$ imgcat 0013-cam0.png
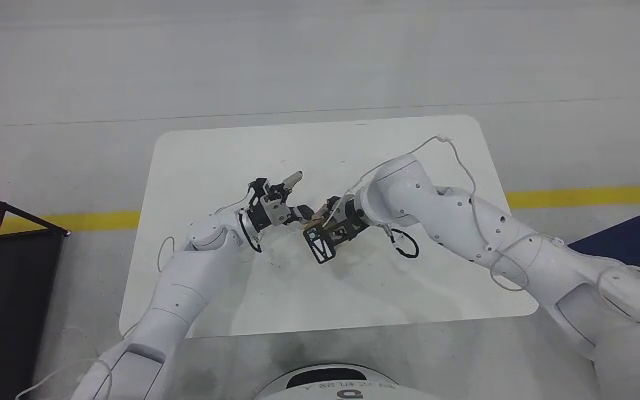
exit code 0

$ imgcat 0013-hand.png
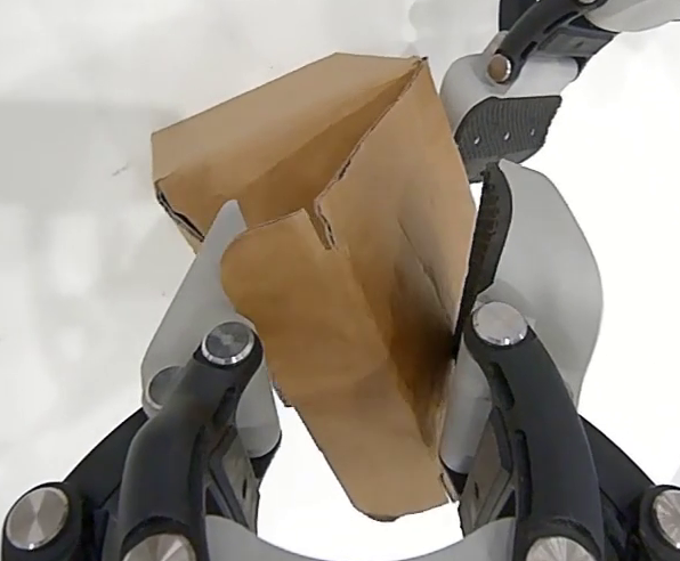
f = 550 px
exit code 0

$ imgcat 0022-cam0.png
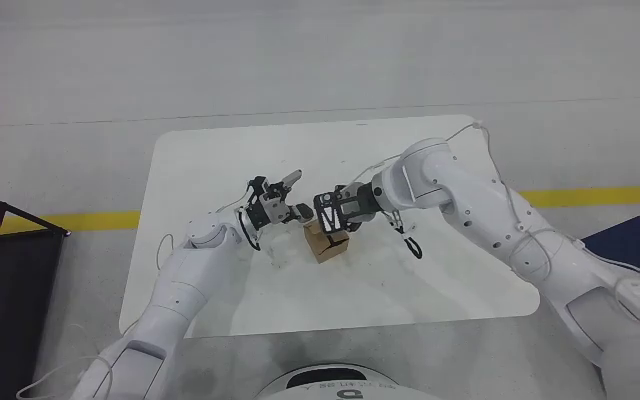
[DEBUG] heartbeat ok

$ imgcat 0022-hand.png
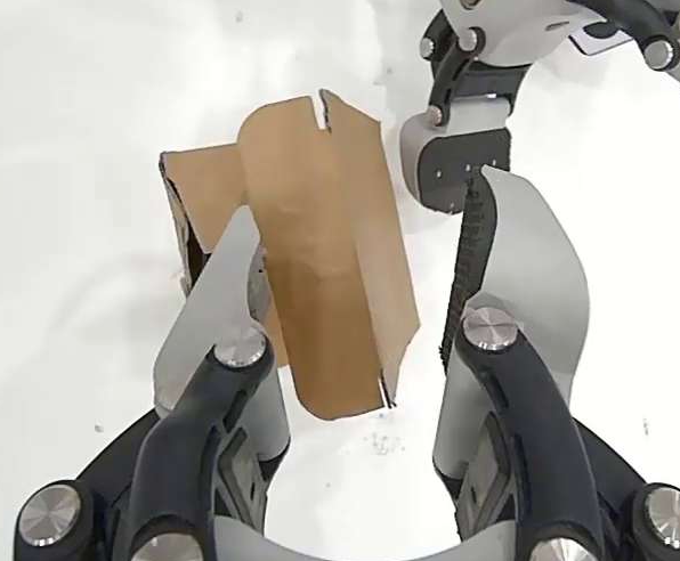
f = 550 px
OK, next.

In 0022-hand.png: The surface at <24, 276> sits 266 mm from the camera.
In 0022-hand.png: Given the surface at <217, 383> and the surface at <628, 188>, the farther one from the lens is the surface at <628, 188>.
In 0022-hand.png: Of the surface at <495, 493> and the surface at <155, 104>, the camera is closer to the surface at <495, 493>.
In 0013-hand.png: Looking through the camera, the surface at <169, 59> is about 201 mm away.
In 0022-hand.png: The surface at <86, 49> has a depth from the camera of 260 mm.
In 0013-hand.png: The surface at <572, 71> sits 179 mm from the camera.
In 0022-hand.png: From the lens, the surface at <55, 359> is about 273 mm away.
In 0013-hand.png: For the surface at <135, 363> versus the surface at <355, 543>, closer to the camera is the surface at <135, 363>.
